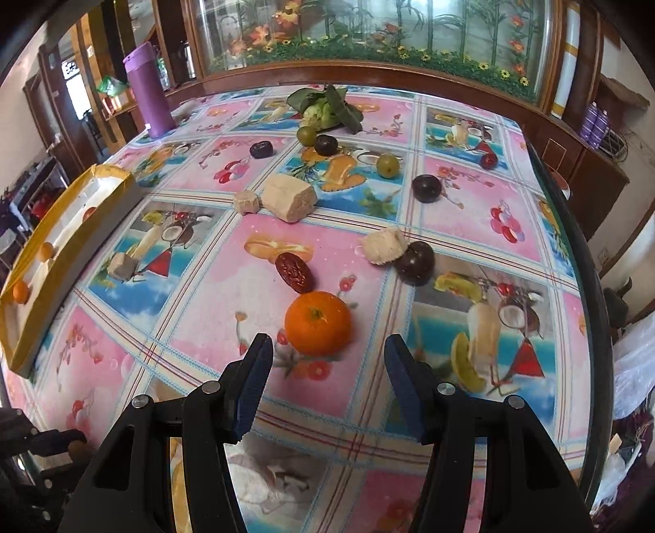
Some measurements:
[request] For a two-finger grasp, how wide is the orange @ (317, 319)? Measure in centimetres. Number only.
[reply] 3.4
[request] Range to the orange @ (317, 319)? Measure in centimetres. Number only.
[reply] 12.2
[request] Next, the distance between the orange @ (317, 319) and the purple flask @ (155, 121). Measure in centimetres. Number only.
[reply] 54.0
